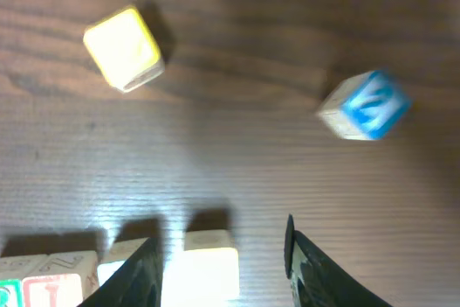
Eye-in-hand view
Q: Tapping the yellow-faced cube at [119, 40] on its right side as the camera sees it: will that move the yellow-faced cube at [119, 40] away from the pale-sided cube at [367, 104]?
A: Yes
Q: Moving the pale-sided cube at [367, 104] which way, left or right, would make it more off-centre in the picture?
A: Right
Q: Looking from the bottom of the picture upward, is the yellow-faced cube at [119, 40] seen later than the pale-sided cube at [367, 104]?
A: Yes
Q: When listing objects in order starting from the image's right edge, does the yellow-faced cube at [119, 40] come after or before the gripper?
A: After
